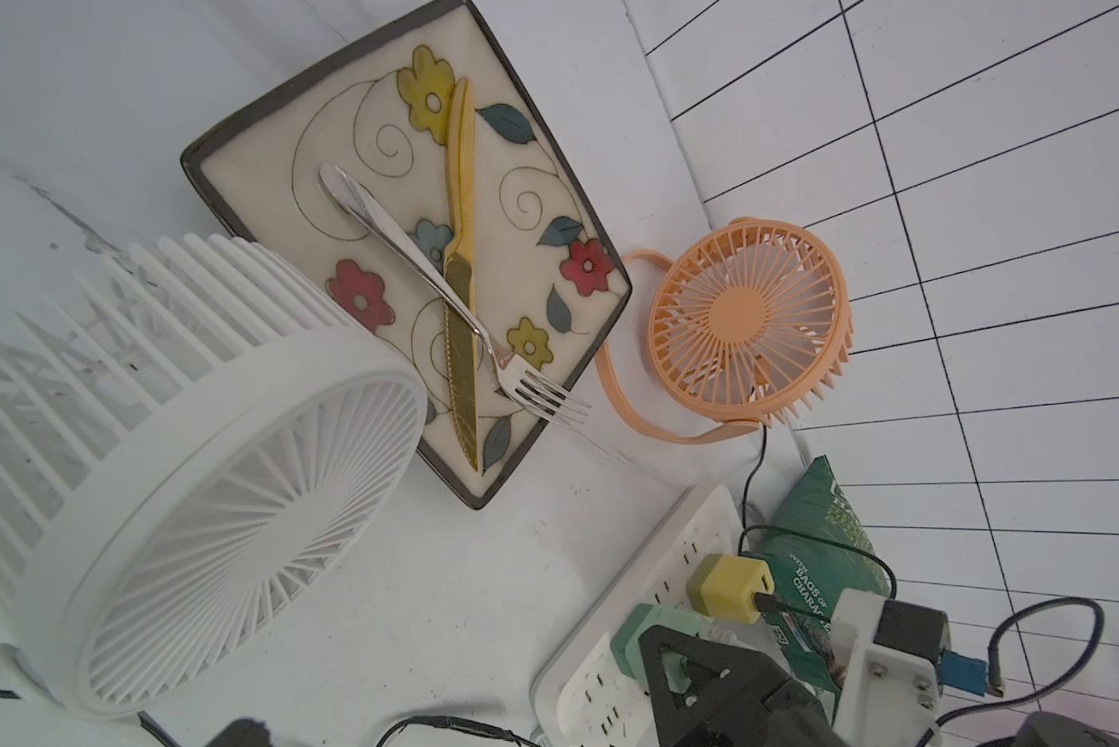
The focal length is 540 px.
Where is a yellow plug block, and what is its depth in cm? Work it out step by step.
Pixel: (729, 579)
Endpoints: (725, 619), (735, 556)
Size in the image = √((735 - 725)² + (619 - 556)²) = 64 px
True size ≈ 4.3 cm
Depth = focal length × true size / size in the image = 540 × 4.3 / 64 = 36.3 cm
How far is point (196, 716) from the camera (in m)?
0.23
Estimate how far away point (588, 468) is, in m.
0.40
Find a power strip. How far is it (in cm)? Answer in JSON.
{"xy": [590, 703], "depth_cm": 34.7}
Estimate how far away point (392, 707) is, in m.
0.29
